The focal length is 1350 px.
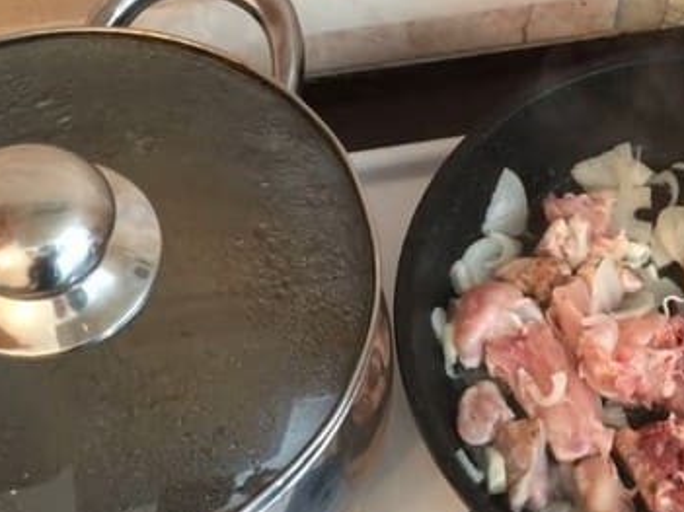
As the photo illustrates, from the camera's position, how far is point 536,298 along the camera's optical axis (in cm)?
81

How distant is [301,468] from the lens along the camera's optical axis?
0.60 m

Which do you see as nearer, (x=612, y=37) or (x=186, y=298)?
(x=186, y=298)

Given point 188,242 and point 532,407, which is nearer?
point 188,242

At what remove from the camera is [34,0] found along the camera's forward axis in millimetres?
826

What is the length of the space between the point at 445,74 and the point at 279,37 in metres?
0.23

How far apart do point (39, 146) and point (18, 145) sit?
0.11 feet

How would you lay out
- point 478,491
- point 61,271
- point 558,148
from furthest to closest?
point 558,148 > point 478,491 > point 61,271

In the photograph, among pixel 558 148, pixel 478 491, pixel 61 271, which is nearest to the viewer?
pixel 61 271

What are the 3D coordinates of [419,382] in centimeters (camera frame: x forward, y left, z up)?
(73, -4, -7)

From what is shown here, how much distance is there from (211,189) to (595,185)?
322mm

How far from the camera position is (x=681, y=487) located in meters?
0.74

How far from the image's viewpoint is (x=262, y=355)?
0.62 m

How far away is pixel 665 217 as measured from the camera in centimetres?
86

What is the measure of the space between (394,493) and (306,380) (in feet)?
0.61

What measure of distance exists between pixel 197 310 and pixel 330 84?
0.33 m

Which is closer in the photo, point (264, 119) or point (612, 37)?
point (264, 119)

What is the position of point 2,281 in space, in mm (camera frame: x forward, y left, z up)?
(566, 136, -10)

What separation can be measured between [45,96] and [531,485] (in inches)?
13.0

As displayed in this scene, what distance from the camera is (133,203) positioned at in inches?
24.6

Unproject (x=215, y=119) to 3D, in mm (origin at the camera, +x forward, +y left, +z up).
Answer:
(663, 61, 66)

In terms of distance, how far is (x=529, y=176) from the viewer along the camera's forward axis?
0.86m

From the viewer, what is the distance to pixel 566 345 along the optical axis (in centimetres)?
79
